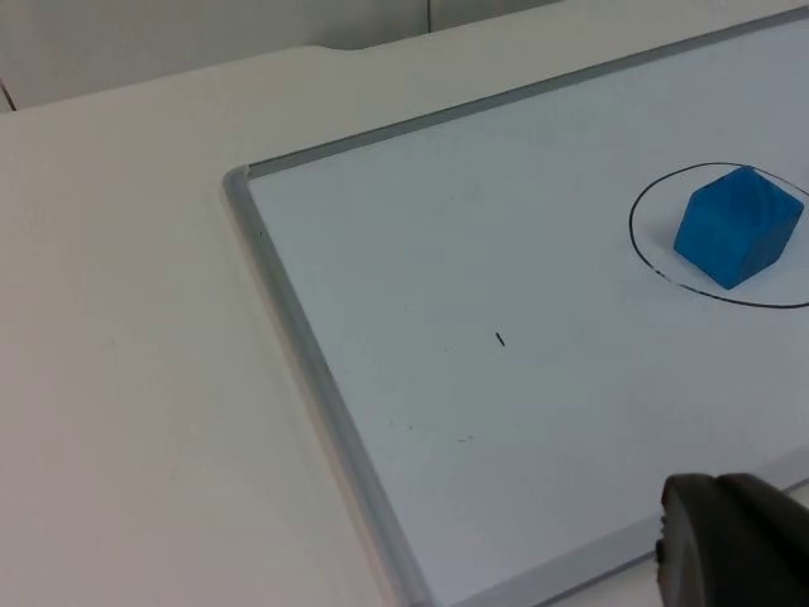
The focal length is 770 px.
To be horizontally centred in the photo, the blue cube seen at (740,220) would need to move left.
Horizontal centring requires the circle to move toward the left.
